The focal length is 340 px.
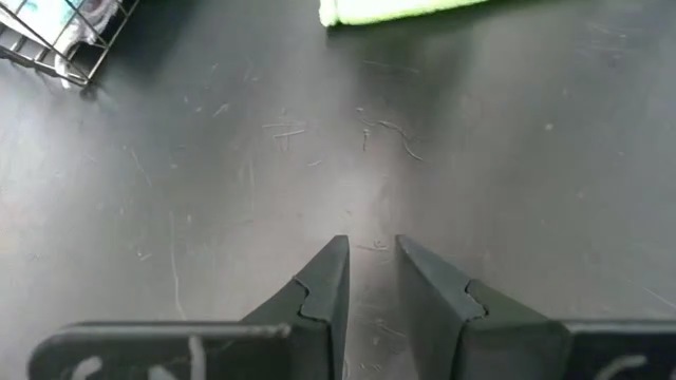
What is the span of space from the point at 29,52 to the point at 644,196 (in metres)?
0.426

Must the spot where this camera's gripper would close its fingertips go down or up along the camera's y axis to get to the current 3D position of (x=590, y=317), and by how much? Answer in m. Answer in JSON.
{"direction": "down", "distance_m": 0.043}

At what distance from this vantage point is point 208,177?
0.716 feet

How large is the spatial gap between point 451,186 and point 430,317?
0.136 meters

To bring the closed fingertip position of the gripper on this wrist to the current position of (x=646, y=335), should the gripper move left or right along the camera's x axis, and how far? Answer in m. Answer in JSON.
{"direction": "right", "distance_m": 0.022}

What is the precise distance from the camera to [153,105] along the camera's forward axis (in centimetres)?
24.0

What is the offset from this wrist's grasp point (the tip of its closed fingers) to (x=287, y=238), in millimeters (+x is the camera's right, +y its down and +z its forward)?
(-41, 7, 91)

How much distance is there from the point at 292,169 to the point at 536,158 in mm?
144

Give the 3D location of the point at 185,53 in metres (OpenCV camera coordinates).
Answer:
(-0.115, -0.104, 0.250)

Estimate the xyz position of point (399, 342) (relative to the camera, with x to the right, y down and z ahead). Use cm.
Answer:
(3.1, 7.8, 17.8)

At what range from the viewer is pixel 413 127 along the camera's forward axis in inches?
8.34

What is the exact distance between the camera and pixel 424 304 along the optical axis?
0.078 metres

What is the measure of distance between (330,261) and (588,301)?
161 mm

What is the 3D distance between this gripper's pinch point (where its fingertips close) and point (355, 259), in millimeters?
85

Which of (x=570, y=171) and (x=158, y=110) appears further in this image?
(x=158, y=110)

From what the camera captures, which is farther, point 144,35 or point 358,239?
point 144,35

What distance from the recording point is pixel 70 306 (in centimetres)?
20.4

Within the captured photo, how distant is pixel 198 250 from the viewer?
0.672ft

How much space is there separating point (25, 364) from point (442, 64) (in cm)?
31.0

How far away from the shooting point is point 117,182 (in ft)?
0.738

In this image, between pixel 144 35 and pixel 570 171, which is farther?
pixel 144 35

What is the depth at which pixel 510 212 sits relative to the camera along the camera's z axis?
7.48 inches

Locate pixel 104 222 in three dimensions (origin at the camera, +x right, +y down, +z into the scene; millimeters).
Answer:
(-152, 18, 218)

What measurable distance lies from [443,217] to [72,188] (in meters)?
0.242

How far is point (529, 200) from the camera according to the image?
191 mm
